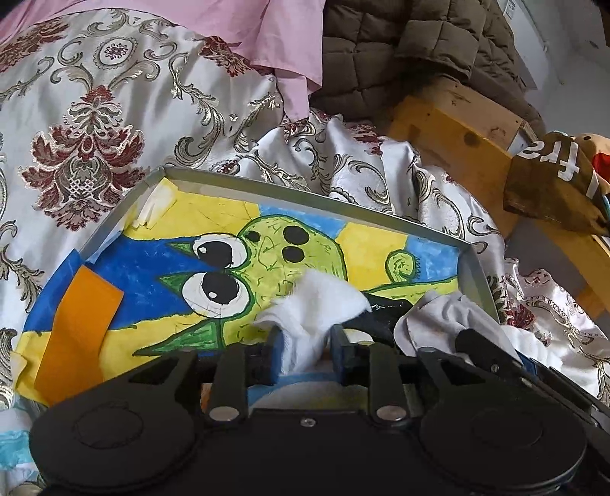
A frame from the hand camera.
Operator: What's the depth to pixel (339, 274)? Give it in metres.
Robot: 0.249 metres
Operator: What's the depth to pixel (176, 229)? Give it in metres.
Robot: 0.241 metres
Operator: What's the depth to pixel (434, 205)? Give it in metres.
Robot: 0.312 metres
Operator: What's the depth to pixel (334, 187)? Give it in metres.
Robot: 0.325 metres
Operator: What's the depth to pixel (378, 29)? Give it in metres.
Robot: 0.401 metres
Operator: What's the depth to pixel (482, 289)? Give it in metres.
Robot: 0.238 metres
